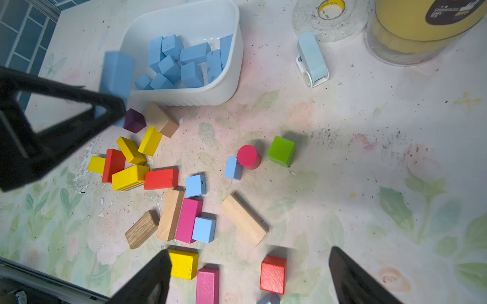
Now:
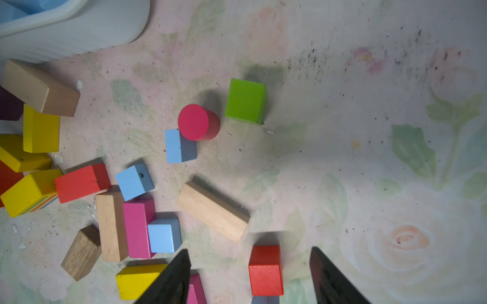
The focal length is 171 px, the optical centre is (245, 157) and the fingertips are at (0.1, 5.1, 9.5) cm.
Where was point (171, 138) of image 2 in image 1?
[230, 161]
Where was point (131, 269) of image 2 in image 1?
[171, 250]
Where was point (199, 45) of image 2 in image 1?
[258, 113]
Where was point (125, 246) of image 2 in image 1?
[174, 230]
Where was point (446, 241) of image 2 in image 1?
[425, 290]
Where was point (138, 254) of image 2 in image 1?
[182, 238]
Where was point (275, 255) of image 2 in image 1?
[283, 267]
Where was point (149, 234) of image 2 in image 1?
[194, 225]
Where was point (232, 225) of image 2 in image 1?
[255, 231]
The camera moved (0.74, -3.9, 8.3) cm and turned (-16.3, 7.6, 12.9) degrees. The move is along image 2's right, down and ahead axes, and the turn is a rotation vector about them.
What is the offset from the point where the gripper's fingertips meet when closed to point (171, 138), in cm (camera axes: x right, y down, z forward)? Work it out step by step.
Match in image 1: (230, 161)
Lens distortion: small
Without the rotation = (230, 161) rotated by (16.3, -7.6, -12.9) degrees = (202, 117)
Shift in x = 202 - 171 = 31 px
Pixels from centre = 202 - 245 = -43 px
Depth = (focal length × move right - pixels from centre × move ahead) / shift = (171 × 0.74 - (-43) × 8.3) / 31 = (126.54 - (-356.9)) / 31 = 483.44 / 31 = 15.6 cm
Right of the camera = (x - centre x) × depth / focal length = (171 - 245) × 15.6 / 171 = -6.8 cm
Down from the camera = (y - centre y) × depth / focal length = (138 - 157) × 15.6 / 171 = -1.7 cm
From the fingertips = (right, down, depth) - fingertips = (-6.8, -1.7, 15.6) - (0.1, 5.1, 9.5) = (-6.9, -6.8, 6.1) cm
Between the fingers? no
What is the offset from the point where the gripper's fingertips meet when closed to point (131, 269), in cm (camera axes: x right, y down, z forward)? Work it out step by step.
Match in image 1: (171, 250)
Lens distortion: small
Without the rotation = (171, 250) rotated by (16.3, -7.6, -12.9) degrees = (170, 213)
Shift in y = 213 - 269 = -56 px
Pixels from centre = 213 - 157 = 56 px
Depth = (focal length × move down - pixels from centre × move ahead) / shift = (171 × (-3.9) - 56 × 8.3) / (-56) = (-666.9 - 464.8) / (-56) = -1131.7 / (-56) = 20.2 cm
Right of the camera ≈ -13.6 cm
Down from the camera ≈ 12.3 cm
From the fingertips = (right, down, depth) - fingertips = (-13.6, 12.3, 20.2) - (0.1, 5.1, 9.5) = (-13.7, 7.2, 10.7) cm
Between the fingers? no
